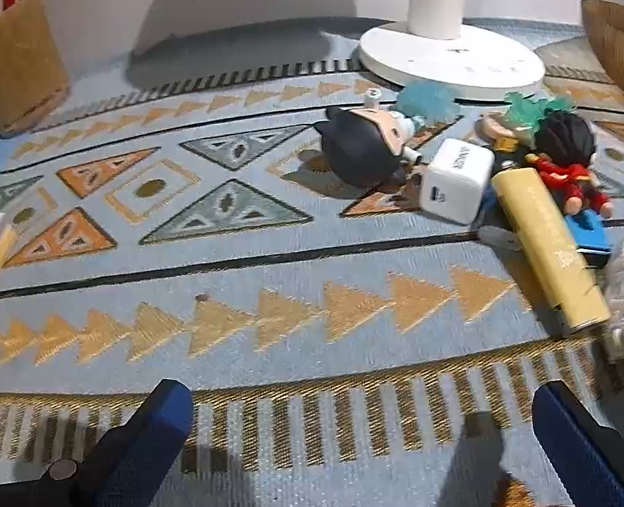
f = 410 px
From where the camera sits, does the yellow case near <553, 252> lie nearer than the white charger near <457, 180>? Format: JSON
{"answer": true}
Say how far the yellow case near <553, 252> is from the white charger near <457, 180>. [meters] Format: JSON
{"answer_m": 0.051}
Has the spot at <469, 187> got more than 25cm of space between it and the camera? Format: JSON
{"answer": false}
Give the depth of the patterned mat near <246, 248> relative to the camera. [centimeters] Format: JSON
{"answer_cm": 18.0}
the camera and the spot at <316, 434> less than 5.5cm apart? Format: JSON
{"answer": false}
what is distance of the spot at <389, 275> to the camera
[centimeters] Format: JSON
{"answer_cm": 16.3}
